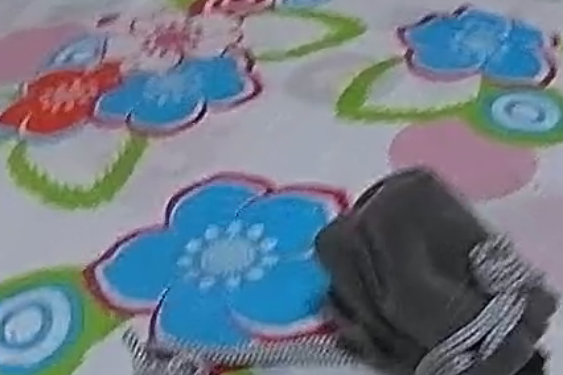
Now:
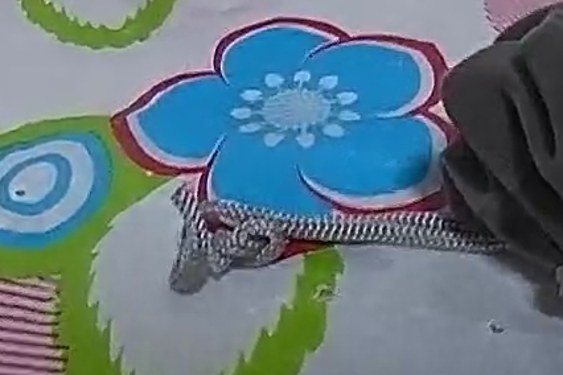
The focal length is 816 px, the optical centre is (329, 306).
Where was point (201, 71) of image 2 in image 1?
[154, 226]
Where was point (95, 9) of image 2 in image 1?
[71, 172]
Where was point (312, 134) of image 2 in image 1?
[239, 277]
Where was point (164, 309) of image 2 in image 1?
out of view
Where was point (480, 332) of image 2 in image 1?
out of view
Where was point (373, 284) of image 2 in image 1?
out of view
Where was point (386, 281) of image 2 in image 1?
out of view
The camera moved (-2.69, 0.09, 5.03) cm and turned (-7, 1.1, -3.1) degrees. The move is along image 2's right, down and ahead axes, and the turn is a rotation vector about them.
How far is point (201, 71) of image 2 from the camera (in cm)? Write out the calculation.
Match in image 1: (154, 226)
Lens distortion: too large to triangulate
Depth by eye ≈ 21.1 cm
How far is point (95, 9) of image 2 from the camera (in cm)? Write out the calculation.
Match in image 1: (71, 172)
Lens distortion: too large to triangulate
Depth by eye ≈ 23.5 cm
